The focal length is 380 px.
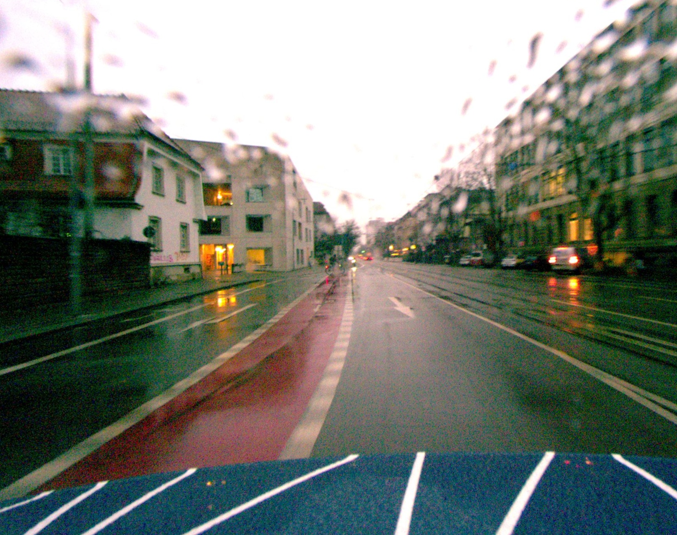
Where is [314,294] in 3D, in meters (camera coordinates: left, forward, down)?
(0.88, 18.07, 1.22)

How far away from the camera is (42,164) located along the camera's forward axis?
878 inches

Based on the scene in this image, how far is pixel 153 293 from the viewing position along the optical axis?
20.7 meters

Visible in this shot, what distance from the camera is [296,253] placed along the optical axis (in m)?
47.7

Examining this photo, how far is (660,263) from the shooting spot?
22.0m

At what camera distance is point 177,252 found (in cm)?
2697

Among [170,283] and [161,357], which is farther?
[170,283]

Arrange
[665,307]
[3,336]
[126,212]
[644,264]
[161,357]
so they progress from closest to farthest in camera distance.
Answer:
[161,357]
[665,307]
[3,336]
[126,212]
[644,264]

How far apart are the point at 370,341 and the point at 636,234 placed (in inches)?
1104

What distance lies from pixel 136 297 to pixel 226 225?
89.6 feet

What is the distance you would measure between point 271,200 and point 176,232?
741 inches

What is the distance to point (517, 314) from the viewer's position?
9.21m

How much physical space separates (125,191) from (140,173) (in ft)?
3.75

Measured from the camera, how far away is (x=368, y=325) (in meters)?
9.31

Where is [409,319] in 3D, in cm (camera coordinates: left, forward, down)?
(-191, 987, 135)

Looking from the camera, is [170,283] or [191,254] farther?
[191,254]

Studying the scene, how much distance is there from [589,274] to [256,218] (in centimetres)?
3793

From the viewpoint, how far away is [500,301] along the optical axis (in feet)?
37.8

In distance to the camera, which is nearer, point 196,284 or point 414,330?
point 414,330

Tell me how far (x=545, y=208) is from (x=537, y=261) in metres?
12.4

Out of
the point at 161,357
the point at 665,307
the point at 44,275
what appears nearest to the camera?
the point at 161,357

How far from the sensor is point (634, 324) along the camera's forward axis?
22.9 ft

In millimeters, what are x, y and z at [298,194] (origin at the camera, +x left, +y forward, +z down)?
(4740, 53284, -9671)
